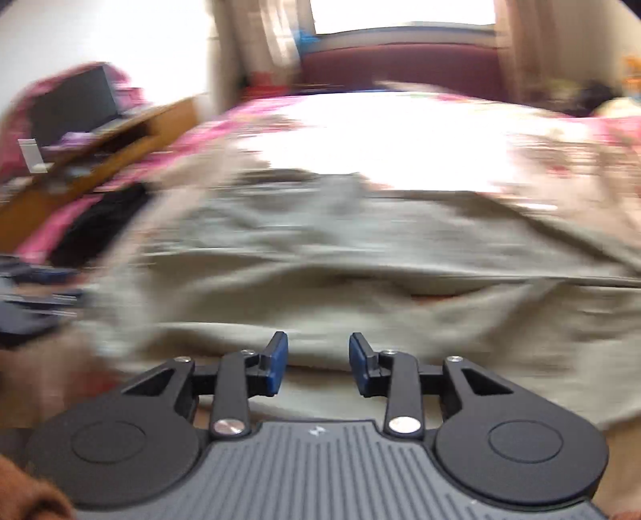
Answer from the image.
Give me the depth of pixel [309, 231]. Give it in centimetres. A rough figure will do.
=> 31 cm.
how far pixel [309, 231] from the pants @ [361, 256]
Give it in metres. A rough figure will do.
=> 0.07 m.
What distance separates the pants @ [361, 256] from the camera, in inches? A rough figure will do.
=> 11 in.
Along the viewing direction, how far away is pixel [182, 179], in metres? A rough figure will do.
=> 0.55 m.
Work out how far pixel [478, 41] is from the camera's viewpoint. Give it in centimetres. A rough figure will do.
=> 142 cm.
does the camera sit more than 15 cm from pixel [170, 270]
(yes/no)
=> Yes.
